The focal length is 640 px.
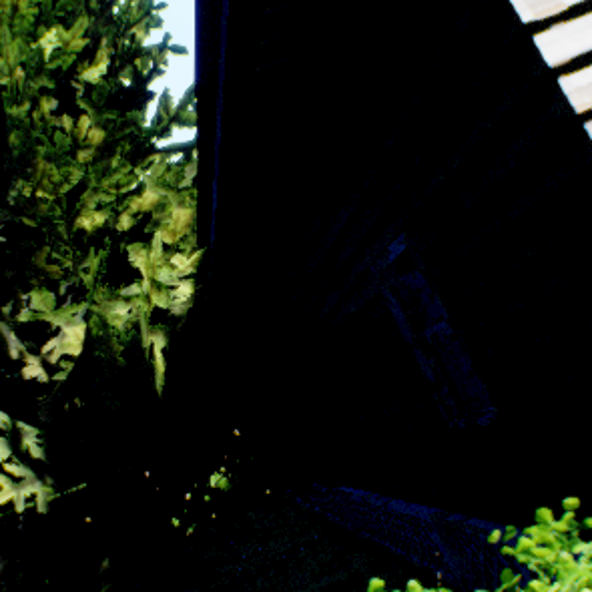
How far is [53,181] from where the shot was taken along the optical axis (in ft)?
22.5

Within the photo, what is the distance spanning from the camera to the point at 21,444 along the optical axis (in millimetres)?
6267

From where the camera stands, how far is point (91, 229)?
751 centimetres

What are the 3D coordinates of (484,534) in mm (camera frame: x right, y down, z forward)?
(1599, 2101, 5773)

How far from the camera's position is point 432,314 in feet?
43.9

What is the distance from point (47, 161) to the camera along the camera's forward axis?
19.3 feet

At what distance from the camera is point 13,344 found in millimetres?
6864

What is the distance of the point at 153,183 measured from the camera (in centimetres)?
760

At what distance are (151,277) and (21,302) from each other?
6.32 feet

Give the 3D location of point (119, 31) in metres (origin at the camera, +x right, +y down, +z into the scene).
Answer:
(-2.67, -3.89, 9.36)

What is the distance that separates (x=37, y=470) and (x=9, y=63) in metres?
4.01

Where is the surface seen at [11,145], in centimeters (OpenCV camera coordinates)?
(-280, -146, 600)

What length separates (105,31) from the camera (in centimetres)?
1051

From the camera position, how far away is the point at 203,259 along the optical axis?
20.7 feet
